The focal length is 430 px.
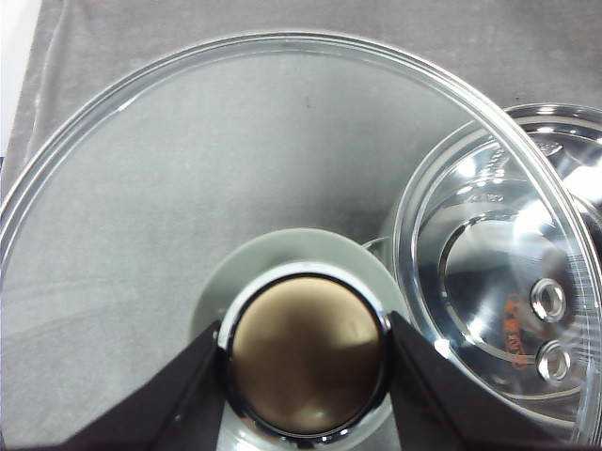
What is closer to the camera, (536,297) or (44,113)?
(536,297)

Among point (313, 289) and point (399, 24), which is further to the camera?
point (399, 24)

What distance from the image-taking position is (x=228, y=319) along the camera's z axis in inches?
4.15

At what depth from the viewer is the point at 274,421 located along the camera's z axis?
10.3 centimetres

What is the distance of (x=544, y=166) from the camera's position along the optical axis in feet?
0.560

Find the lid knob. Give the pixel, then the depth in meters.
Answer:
(307, 362), 0.104 meters

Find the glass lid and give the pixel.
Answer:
(141, 188)

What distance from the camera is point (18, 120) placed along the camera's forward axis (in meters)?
0.522

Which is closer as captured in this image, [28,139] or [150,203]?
[150,203]

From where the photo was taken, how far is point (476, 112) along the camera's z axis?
0.572ft

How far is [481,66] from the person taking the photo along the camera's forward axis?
0.507 meters

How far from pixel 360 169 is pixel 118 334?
0.306 metres

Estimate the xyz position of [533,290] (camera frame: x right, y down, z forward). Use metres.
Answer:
(0.183, 0.055, 0.357)

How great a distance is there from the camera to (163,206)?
0.475m

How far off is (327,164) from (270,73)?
143 mm

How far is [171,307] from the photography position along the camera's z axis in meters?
0.438

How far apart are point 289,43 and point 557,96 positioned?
442 millimetres

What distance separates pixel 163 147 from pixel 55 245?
157mm

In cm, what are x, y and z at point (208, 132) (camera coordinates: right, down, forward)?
(-12.3, -10.9, 50.3)
